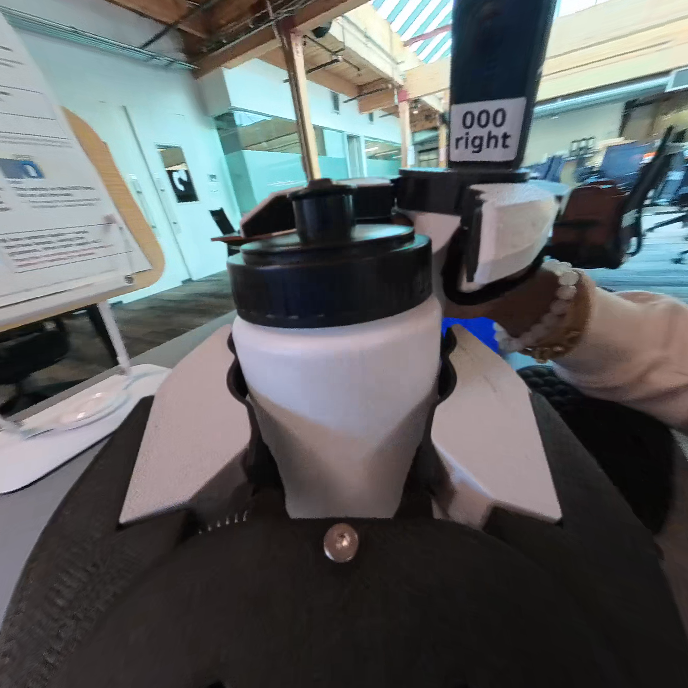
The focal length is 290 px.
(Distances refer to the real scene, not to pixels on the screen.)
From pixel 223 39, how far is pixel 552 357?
6.012 metres

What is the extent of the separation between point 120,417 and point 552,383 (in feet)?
1.689

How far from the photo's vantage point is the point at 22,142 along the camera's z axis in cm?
32.7

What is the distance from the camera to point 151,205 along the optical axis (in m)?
4.227

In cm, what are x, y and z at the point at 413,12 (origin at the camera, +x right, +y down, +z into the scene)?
(116.3, -554.0, 481.7)

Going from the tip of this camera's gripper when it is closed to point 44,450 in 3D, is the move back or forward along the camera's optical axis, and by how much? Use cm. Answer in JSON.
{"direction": "forward", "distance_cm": 19.3}

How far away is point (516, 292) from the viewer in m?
0.193

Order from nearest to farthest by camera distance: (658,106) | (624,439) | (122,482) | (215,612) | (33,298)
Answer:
(215,612) < (122,482) < (624,439) < (33,298) < (658,106)

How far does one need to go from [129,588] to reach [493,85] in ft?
0.762

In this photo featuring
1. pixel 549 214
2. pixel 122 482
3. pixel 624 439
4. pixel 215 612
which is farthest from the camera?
pixel 624 439

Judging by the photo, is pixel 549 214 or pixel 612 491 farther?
pixel 549 214

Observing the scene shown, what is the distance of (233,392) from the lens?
0.282ft

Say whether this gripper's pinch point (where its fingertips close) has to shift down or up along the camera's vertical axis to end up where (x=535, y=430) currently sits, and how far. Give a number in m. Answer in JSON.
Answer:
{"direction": "down", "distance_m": 0.032}

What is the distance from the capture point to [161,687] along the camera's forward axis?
0.119 ft

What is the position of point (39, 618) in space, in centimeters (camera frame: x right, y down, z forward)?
(-4.7, 4.2, 4.4)

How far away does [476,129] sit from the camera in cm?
16.8

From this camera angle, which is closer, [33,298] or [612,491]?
[612,491]

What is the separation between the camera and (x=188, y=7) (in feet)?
12.458

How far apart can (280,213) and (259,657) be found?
0.435ft

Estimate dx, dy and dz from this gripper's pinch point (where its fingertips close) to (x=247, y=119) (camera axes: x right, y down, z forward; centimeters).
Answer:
(-164.3, -379.2, 475.3)

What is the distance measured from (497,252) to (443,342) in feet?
0.180

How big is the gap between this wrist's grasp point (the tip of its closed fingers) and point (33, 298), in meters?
0.383

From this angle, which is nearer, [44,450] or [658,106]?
[44,450]

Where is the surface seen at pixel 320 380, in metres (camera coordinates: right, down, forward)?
(-0.006, 0.010, 0.076)

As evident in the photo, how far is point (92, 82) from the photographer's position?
3.520m

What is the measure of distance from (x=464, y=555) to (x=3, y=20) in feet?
2.119

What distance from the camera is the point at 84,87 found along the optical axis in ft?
11.341
